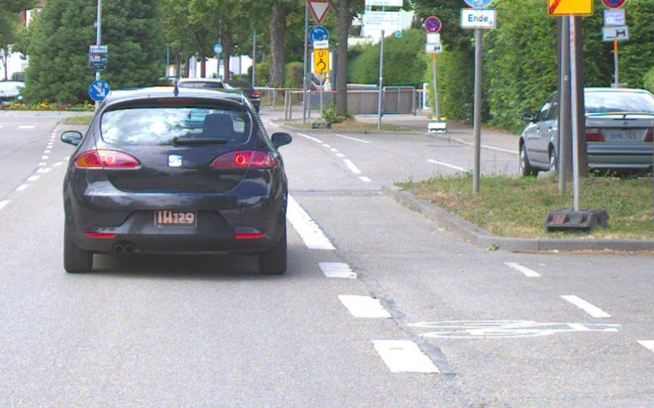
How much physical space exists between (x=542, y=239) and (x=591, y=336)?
7006 mm

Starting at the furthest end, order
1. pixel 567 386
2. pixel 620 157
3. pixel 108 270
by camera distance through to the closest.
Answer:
pixel 620 157, pixel 108 270, pixel 567 386

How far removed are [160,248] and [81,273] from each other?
0.96m

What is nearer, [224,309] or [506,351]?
[506,351]

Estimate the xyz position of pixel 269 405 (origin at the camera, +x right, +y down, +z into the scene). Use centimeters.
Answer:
(-27, 93, 1135)

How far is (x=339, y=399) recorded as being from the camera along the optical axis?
38.2ft

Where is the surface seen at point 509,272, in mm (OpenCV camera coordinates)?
(1450, 536, 19414)

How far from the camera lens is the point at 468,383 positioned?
12432mm

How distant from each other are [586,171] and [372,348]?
49.7 feet

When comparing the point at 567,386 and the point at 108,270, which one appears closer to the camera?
the point at 567,386

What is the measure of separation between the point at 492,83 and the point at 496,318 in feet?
167

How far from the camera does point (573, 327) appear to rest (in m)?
15.1

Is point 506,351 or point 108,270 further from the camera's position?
point 108,270

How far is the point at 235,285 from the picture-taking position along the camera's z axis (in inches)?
707

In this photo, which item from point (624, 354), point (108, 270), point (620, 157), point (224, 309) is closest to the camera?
point (624, 354)

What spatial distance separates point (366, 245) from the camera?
22.2 meters

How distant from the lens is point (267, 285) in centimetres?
1812

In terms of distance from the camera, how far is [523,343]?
1430cm

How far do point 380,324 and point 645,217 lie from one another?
947 cm

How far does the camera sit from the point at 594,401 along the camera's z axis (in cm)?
1171

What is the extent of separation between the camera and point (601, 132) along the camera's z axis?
3008cm

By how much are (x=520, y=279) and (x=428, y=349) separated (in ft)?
16.1

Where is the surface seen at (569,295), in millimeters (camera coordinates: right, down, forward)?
(1719, 648, 17425)
